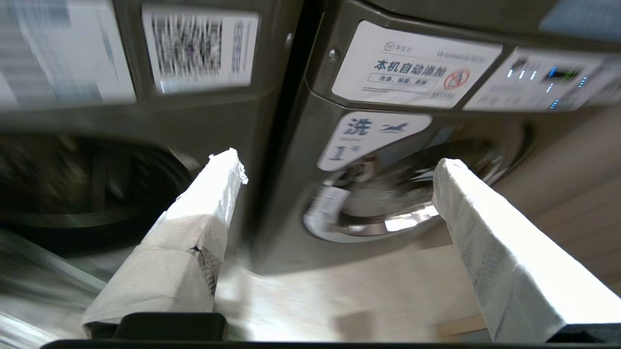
* **lens-to-point at (570, 136) distance:** 69 centimetres
* **the point at (244, 118) depth:** 40 centimetres
* **closest between the point at (332, 159) and the point at (296, 309):** The point at (332, 159)
* **the point at (77, 109) depth (from camera):** 32 centimetres
* **camera-to-point at (465, 309) distance:** 127 centimetres
* **camera range to the point at (343, 203):** 69 centimetres
* **the point at (244, 118) to the point at (296, 309) straight line:** 86 centimetres
* **the point at (343, 203) to the point at (465, 309) dist:** 93 centimetres
